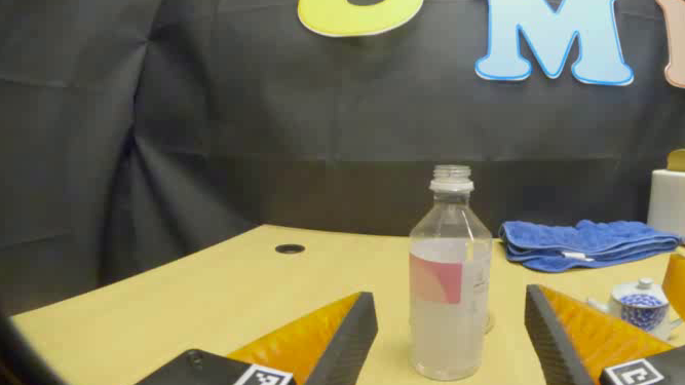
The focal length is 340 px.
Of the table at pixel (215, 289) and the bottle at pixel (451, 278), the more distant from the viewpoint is the table.
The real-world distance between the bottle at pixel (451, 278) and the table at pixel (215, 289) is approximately 36 centimetres.
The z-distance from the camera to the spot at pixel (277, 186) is 71 centimetres.
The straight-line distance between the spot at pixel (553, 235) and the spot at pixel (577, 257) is 9 centimetres.
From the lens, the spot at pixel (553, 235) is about 51 centimetres away.
